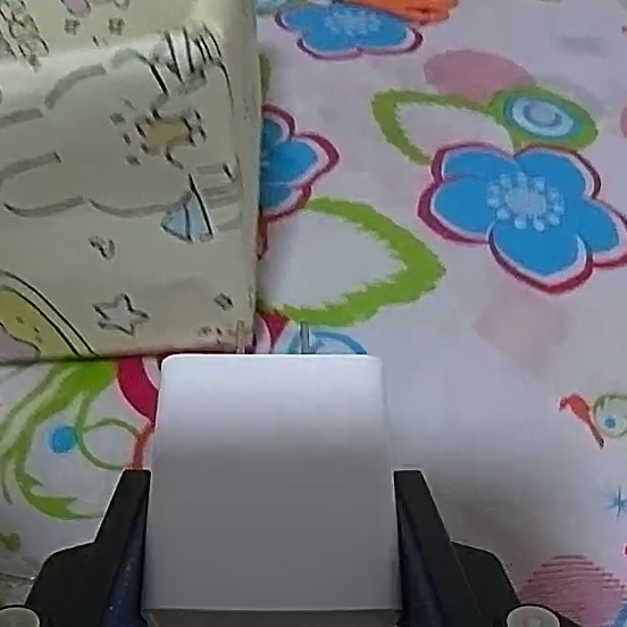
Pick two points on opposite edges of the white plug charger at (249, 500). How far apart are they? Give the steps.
Physical size ~ 3.7 cm
Edge pixels: (151, 500), (393, 500)
Size in the image = 393 - 151 = 242 px
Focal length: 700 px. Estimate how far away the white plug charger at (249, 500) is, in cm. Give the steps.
Depth = focal length * physical size / size in the image = 700 * 3.7 / 242 = 10.7 cm
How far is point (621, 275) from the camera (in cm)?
21.3
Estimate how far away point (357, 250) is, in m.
0.229
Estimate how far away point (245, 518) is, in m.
0.101
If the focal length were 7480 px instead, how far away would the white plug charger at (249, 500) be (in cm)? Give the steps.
Depth = focal length * physical size / size in the image = 7480 * 3.7 / 242 = 114.4 cm
